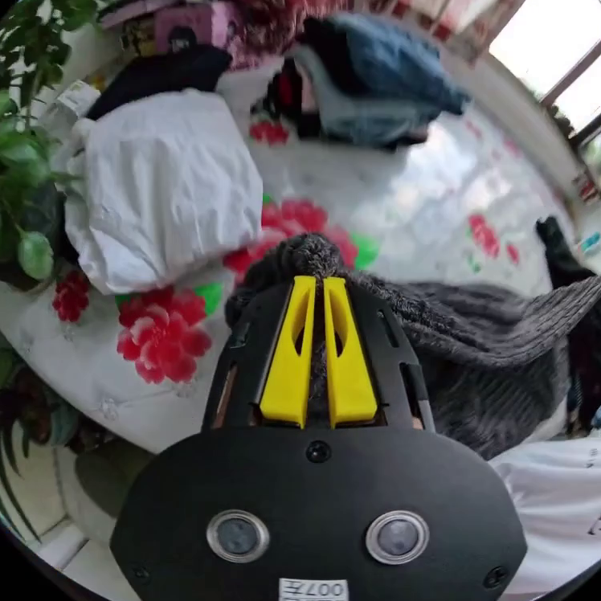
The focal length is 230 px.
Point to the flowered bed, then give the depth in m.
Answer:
(433,206), 0.441 m

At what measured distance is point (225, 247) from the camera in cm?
24.8

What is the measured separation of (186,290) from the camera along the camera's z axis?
28.6cm

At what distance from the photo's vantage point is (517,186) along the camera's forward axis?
686 millimetres

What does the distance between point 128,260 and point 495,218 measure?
89.3 cm

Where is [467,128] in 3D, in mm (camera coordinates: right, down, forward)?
(788, -809, 683)

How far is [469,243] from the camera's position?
445mm

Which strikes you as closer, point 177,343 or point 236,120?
point 177,343

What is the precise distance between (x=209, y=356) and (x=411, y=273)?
1.157 feet

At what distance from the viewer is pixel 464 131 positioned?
0.66 metres

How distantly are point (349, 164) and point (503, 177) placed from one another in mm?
874

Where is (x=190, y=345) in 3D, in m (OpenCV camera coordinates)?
(-0.141, 0.060, 0.270)

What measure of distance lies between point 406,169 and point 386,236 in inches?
9.18

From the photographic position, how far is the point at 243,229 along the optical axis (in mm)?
255

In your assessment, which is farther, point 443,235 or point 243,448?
point 443,235

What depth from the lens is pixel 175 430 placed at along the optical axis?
9.34 inches

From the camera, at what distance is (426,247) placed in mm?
399

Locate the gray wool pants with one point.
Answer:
[489,334]

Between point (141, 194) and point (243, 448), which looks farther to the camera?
point (141, 194)
